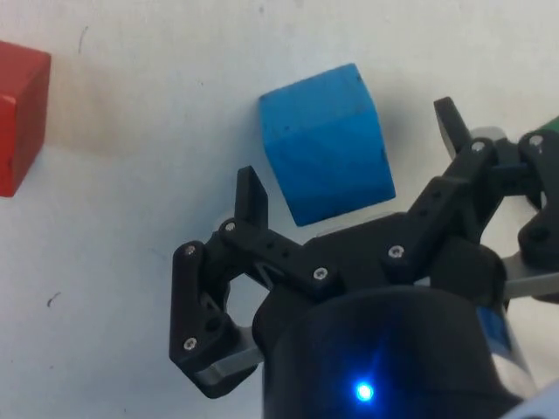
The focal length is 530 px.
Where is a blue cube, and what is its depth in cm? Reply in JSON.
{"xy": [320, 127], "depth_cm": 22.0}
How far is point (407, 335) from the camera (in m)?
0.11
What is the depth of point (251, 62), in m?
0.25
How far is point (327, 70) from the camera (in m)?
0.26
